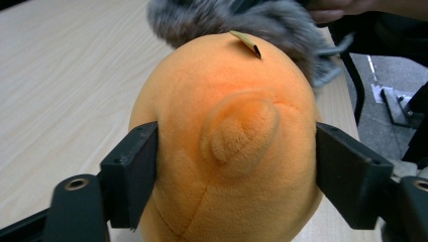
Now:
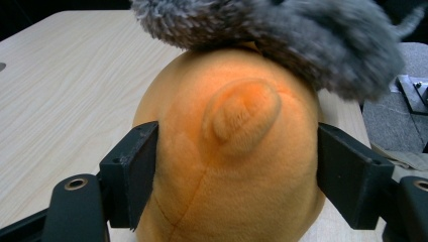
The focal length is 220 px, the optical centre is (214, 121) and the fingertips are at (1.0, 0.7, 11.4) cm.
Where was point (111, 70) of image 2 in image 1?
[112, 55]
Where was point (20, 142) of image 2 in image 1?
[16, 119]
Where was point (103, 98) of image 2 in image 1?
[104, 82]
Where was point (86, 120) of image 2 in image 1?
[86, 102]
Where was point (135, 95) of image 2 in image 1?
[137, 82]
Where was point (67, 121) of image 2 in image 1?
[66, 101]
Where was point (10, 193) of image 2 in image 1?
[6, 168]
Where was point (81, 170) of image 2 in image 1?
[80, 152]
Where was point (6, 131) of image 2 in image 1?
[0, 107]
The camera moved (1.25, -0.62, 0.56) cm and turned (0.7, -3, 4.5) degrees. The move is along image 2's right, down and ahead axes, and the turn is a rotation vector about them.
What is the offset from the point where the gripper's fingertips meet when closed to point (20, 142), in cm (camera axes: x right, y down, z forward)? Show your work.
Match in image 1: (16, 119)
Lens distortion: small
Corrected for the turn = (16, 119) rotated by (-0.7, 3, -4.5) degrees = (36, 136)
Parallax in x = 36 - 20 = 16 px
Pixels from centre = 36 - 214 = -178 px
Depth = (focal length * move right - pixels from centre * move ahead) / parallax = (220 * 1.25 - (-178) * 0.56) / 16 = (275 - (-99.68)) / 16 = 374.68 / 16 = 23.4 cm
Right of the camera ~ -20.8 cm
Down from the camera ~ 2.3 cm
Offset = (right, down, depth) - fingertips = (-20.8, 2.3, 23.4) - (1.0, 0.7, 11.4) = (-21.8, 1.6, 12.0) cm
Between the fingers? no
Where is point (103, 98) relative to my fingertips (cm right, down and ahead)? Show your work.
Match in image 1: (104, 82)
Lens distortion: small
Corrected for the turn = (104, 82) rotated by (-0.7, 3, -4.5) degrees = (116, 94)
Parallax in x = 116 - 103 = 13 px
Pixels from centre = 116 - 214 = -98 px
Depth = (focal length * move right - pixels from centre * move ahead) / parallax = (220 * 1.25 - (-98) * 0.56) / 13 = (275 - (-54.88)) / 13 = 329.88 / 13 = 25.4 cm
Right of the camera = (x - centre x) * depth / focal length = (103 - 214) * 25.4 / 220 = -12.8 cm
Down from the camera = (y - centre y) * depth / focal length = (98 - 121) * 25.4 / 220 = -2.7 cm
Offset = (right, down, depth) - fingertips = (-12.8, -2.7, 25.4) - (1.0, 0.7, 11.4) = (-13.8, -3.4, 14.0) cm
Between the fingers? no
